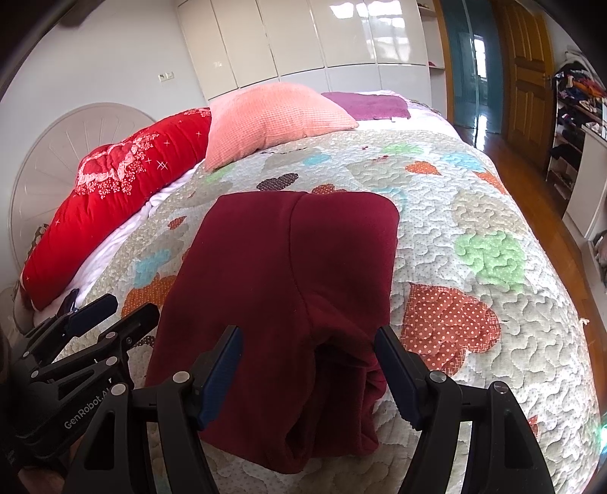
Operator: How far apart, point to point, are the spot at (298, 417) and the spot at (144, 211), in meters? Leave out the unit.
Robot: 0.652
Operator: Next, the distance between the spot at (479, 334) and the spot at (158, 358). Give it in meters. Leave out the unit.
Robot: 0.272
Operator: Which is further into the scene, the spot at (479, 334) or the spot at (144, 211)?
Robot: spot at (144, 211)
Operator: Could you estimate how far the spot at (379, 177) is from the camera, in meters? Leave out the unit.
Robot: 0.343
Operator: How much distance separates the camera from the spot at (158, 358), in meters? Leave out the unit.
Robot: 0.163
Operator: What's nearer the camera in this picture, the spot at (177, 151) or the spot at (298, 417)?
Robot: spot at (298, 417)
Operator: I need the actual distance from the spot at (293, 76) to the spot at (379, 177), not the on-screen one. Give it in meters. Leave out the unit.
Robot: 1.909
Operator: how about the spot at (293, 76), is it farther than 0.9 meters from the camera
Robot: yes
